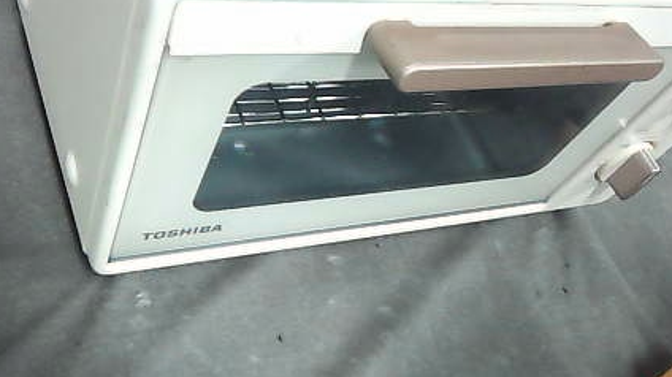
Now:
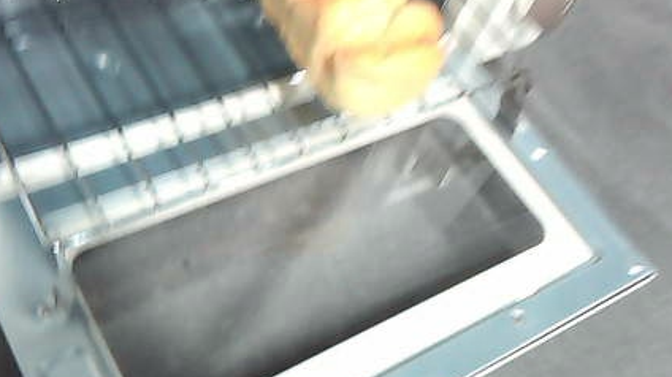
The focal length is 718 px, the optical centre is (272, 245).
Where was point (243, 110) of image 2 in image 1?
[359, 219]
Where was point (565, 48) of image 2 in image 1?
[626, 209]
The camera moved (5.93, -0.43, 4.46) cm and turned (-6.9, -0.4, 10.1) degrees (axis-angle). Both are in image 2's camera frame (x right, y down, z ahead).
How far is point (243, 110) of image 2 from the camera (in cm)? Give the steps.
Match in image 1: (359, 219)
Lens distortion: small
With the camera's turn undone = (359, 219) rotated by (6.9, 0.4, -10.1) degrees = (352, 116)
Disparity in x = 352 - 243 = 109 px
Pixels from centre = 352 - 272 = 80 px
Depth = (focal length * move right - pixels from centre * move ahead) / disparity = (718 * 5.93 - 80 * 4.46) / 109 = (4257.74 - 356.8) / 109 = 3900.94 / 109 = 35.8 cm
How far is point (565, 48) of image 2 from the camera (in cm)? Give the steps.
Match in image 1: (626, 209)
Lens distortion: small
With the camera's turn undone = (626, 209) rotated by (6.9, 0.4, -10.1) degrees = (619, 58)
Disparity in x = 619 - 565 = 54 px
Pixels from centre = 619 - 272 = 347 px
Depth = (focal length * move right - pixels from centre * move ahead) / disparity = (718 * 5.93 - 347 * 4.46) / 54 = (4257.74 - 1547.62) / 54 = 2710.12 / 54 = 50.2 cm
